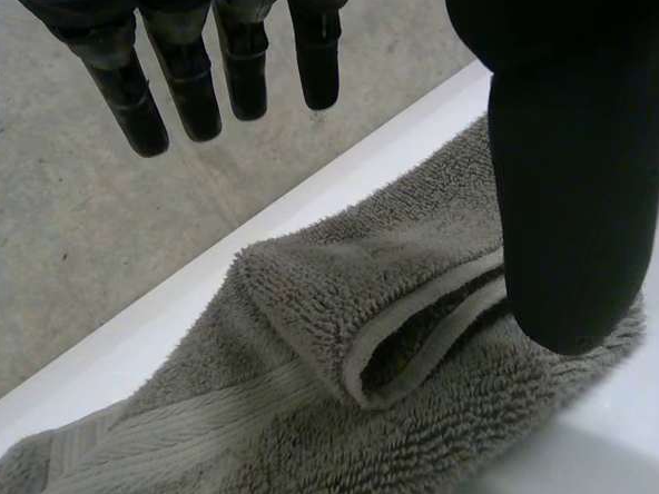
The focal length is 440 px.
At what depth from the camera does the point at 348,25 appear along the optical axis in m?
0.73

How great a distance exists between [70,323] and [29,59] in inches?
12.95

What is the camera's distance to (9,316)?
527mm

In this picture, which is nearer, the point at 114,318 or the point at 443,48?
the point at 114,318

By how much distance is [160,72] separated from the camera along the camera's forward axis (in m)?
0.59

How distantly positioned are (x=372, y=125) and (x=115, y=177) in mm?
423

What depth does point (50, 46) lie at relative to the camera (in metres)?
0.53

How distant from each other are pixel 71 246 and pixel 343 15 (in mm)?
551

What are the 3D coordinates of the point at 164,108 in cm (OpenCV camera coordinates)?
(-22.8, -19.1, 59.9)

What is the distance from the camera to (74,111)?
548mm

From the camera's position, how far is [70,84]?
54.5 cm

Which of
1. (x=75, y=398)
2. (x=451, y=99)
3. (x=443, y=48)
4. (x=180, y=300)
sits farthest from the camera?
(x=443, y=48)

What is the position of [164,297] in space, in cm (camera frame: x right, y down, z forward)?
(-20.0, 6.1, 52.6)

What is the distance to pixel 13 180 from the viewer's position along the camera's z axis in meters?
0.52

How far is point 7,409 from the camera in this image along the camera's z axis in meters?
0.46

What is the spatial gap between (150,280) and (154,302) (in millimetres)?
85

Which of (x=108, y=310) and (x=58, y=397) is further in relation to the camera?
(x=108, y=310)
